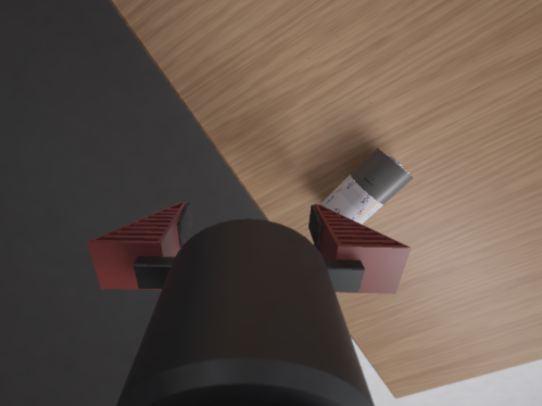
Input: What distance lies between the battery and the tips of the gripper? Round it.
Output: 7 cm
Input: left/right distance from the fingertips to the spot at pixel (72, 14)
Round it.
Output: left by 24 cm
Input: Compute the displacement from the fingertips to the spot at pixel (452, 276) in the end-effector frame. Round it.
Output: right by 16 cm / down by 7 cm / forward by 2 cm
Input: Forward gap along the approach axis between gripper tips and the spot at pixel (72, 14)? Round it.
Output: 27 cm
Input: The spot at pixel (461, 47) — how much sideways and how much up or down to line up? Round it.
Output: right by 11 cm / up by 9 cm
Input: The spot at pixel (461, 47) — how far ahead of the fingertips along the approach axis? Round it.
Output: 2 cm
